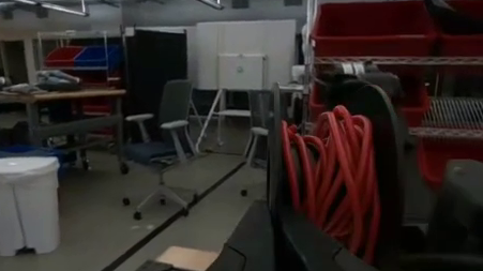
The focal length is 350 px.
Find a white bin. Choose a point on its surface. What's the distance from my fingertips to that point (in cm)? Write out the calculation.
Where the fingertips would meet: pixel (279, 221), depth ≈ 11.0 cm
White bin: pixel (17, 178), depth ≈ 210.8 cm
Forward = object depth - fingertip depth = 210.8 - 11.0 = 199.8 cm
Right of the fingertips ≈ -142.0 cm
Down from the fingertips ≈ 9.1 cm
Straight-line distance = √(forward² + right² + down²) = √(199.8² + (-142.0)² + 9.1²) = 245.3 cm
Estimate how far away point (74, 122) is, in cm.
335.1
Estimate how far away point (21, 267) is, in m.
2.14
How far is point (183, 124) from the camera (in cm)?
282.5
